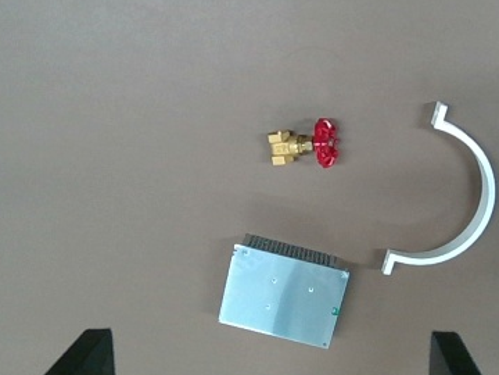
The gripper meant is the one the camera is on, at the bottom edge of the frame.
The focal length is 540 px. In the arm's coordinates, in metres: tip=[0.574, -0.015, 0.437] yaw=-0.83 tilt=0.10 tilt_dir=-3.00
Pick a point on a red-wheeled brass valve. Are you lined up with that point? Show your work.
Red-wheeled brass valve: pixel (290, 145)
Going straight down, the gripper lands at: (317, 151)
Gap right in the image ≈ -0.029 m
Gap up in the image ≈ 0.004 m
Image right, in the arm's axes = (cos(yaw), sin(yaw)) = (cos(-0.83), sin(-0.83)) = (0.675, -0.738)
Image up, in the arm's axes = (-sin(yaw), cos(yaw)) = (0.738, 0.675)
Move = gap right × image right + gap up × image up = -0.029 × (0.675, -0.738) + 0.004 × (0.738, 0.675) = (-0.017, 0.024) m
Target = tip + move = (0.574, -0.015) + (-0.017, 0.024) = (0.557, 0.009) m
Distance to move = √((-0.017)² + 0.024²) = 0.029 m
Lined up (within 0.02 m)? 0.029 ≥ 0.02, so no
